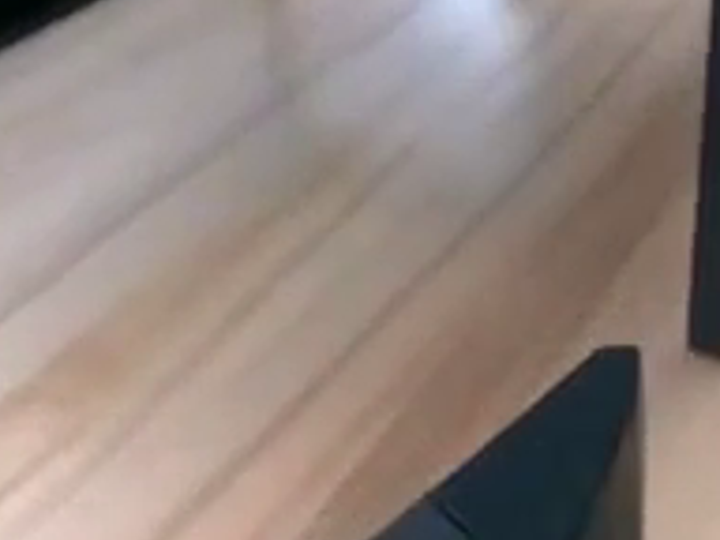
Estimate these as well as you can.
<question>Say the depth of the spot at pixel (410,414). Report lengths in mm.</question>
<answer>Its depth is about 316 millimeters.</answer>
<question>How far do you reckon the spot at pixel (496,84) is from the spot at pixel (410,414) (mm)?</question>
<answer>About 170 millimeters apart.</answer>
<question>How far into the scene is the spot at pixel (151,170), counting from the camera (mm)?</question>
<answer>Depth: 417 millimeters.</answer>
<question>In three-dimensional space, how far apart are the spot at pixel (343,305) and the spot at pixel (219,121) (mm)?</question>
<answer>I'd say 113 millimeters.</answer>
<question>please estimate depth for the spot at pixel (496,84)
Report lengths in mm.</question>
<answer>Estimated at 445 millimeters.</answer>
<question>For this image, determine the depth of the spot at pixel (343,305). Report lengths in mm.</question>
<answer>353 millimeters or so.</answer>
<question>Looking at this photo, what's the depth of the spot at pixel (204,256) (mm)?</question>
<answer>Somewhere near 377 millimeters.</answer>
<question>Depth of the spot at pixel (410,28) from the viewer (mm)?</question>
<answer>It's roughly 485 millimeters from the lens.</answer>
